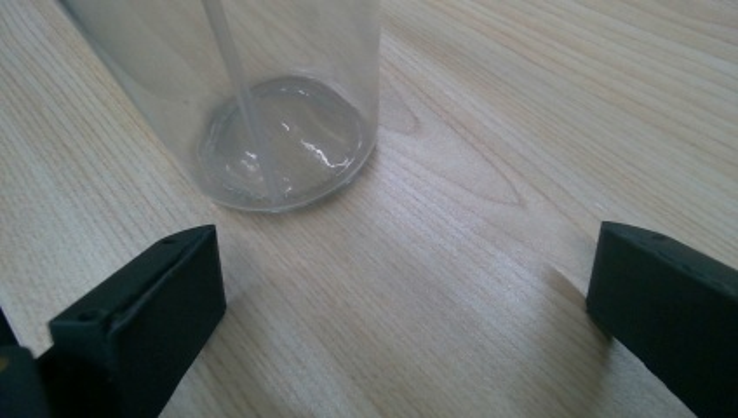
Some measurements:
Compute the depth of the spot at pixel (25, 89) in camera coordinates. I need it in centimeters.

13.4 cm

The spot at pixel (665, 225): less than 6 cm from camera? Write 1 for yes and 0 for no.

0

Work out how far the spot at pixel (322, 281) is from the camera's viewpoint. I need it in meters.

0.099 m

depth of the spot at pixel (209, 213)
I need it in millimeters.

109 mm

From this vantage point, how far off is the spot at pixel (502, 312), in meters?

0.094 m

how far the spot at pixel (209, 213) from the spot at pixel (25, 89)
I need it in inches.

3.6 in

